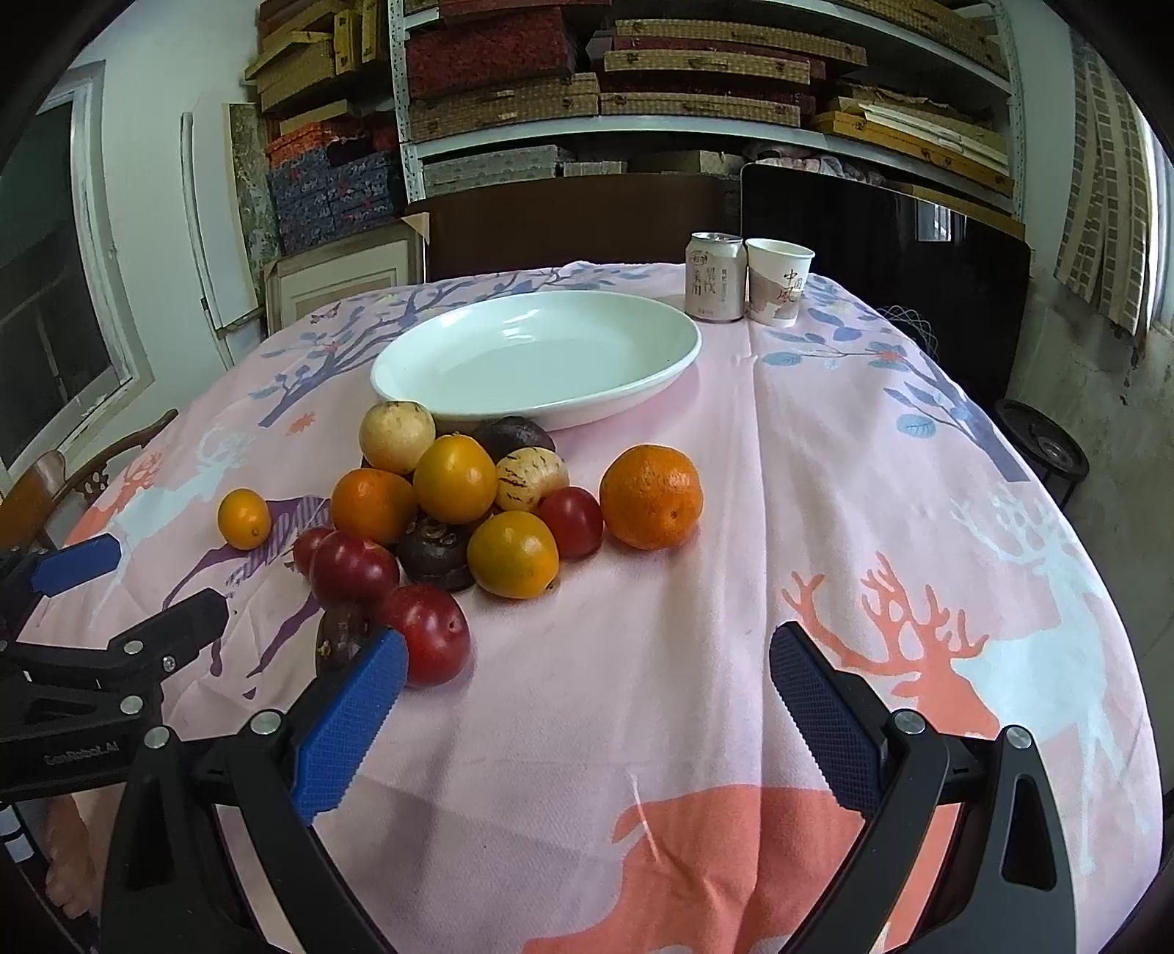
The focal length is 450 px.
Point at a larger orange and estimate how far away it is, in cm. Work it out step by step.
Pixel: (650, 496)
Edges: (641, 444), (661, 549)
Span in pixels = √((661 - 641)² + (549 - 444)²) = 107 px
True span ≈ 4.6 cm
Distance = focal length × true span / span in pixels = 450 × 4.6 / 107 = 19.3 cm
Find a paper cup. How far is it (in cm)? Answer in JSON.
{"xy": [780, 281], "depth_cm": 38.0}
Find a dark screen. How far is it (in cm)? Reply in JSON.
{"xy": [881, 250], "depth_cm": 85.8}
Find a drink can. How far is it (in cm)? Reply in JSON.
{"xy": [714, 276], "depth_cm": 39.9}
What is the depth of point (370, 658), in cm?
9.1
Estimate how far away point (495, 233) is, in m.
1.079
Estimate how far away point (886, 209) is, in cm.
78.6
